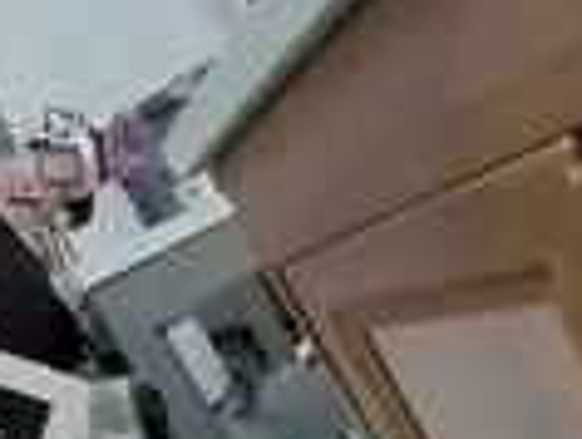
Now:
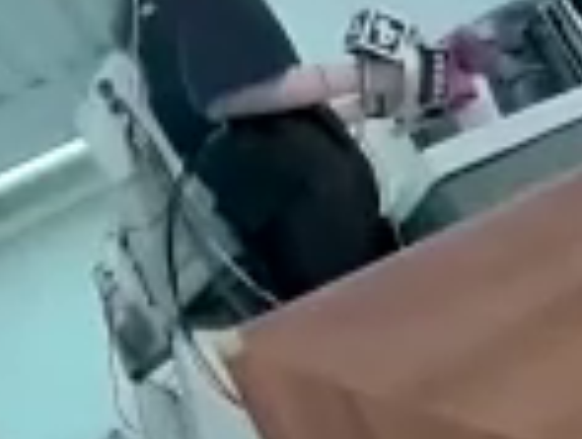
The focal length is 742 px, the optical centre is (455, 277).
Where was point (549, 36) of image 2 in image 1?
hidden
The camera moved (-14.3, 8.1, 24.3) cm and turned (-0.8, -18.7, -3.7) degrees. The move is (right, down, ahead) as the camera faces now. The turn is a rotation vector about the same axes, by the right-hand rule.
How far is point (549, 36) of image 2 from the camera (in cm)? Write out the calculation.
In image 1: hidden, so can't triangulate
Depth ≈ 232.5 cm
